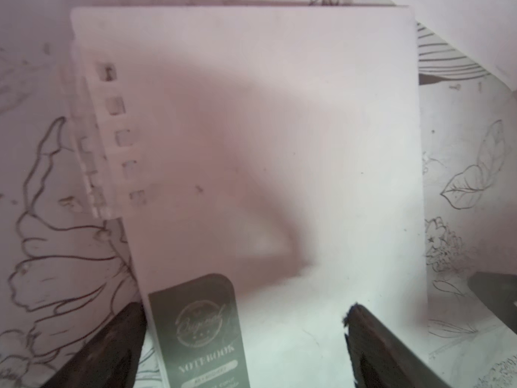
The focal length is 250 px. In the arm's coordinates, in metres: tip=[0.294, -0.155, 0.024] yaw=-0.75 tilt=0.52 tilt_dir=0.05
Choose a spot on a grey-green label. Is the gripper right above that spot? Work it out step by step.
Grey-green label: pixel (200, 336)
Spot straight below the gripper: (237, 300)
Gap right in the image ≈ -0.016 m
Gap up in the image ≈ -0.012 m
Image right, in the arm's axes = (cos(yaw), sin(yaw)) = (cos(-0.75), sin(-0.75)) = (0.732, -0.682)
Image up, in the arm's axes = (-sin(yaw), cos(yaw)) = (0.682, 0.732)
Move = gap right × image right + gap up × image up = -0.016 × (0.732, -0.682) + (-0.012) × (0.682, 0.732) = (-0.020, 0.002) m
Target = tip + move = (0.294, -0.155) + (-0.020, 0.002) = (0.274, -0.153) m
Length of the move = √((-0.020)² + 0.002²) = 0.02010 m
Lined up (within 0.02 m)? 0.02010 ≥ 0.02, so no
